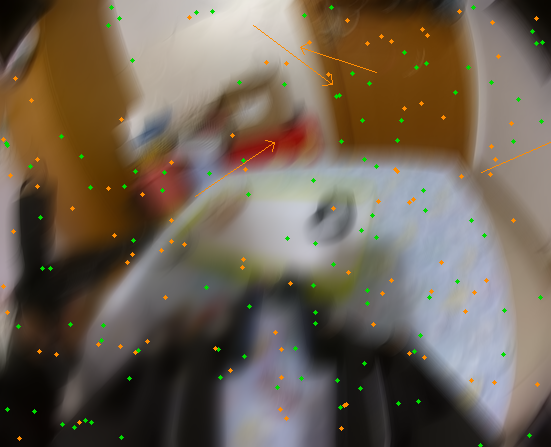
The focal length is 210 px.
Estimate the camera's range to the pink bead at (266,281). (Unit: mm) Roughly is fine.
138
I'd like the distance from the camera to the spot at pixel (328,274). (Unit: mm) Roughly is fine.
229
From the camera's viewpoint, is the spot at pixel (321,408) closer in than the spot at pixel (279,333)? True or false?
true
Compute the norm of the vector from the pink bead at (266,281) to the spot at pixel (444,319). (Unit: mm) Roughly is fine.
177
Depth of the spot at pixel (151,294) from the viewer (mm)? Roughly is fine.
283
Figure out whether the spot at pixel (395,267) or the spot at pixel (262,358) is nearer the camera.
spot at pixel (262,358)
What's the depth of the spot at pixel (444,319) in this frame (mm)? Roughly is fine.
141
